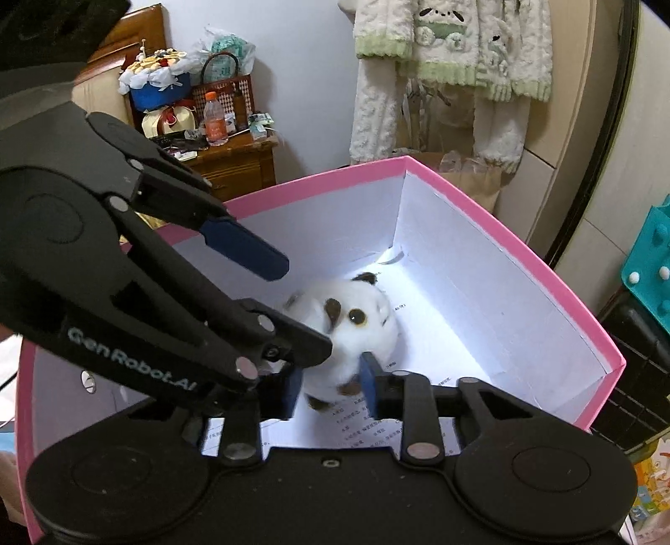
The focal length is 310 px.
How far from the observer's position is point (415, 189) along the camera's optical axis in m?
0.215

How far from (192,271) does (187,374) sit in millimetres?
35

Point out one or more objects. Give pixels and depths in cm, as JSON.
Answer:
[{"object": "white wall", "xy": [302, 63], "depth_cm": 96.2}, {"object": "cluttered wooden nightstand", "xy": [239, 164], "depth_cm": 84.3}]

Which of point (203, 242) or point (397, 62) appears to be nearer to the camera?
point (203, 242)

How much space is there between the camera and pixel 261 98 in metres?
1.020

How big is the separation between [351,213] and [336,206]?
16mm

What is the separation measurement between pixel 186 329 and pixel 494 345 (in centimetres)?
19.2

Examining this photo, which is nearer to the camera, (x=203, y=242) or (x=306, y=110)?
(x=203, y=242)

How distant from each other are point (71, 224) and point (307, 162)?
136.6 cm

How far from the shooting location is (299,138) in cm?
121.0

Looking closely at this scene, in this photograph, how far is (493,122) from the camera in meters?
0.752

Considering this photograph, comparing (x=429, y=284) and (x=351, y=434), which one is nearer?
(x=351, y=434)

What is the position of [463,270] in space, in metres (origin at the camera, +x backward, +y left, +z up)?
(-0.197, -0.089, 0.013)

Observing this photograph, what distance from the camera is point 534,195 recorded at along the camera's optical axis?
32.81 inches

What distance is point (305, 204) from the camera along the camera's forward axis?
20.2 centimetres

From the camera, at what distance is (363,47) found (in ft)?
1.638

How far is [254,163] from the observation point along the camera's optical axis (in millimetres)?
860

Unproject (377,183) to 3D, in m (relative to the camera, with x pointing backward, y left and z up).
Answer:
(-0.217, -0.034, 0.078)
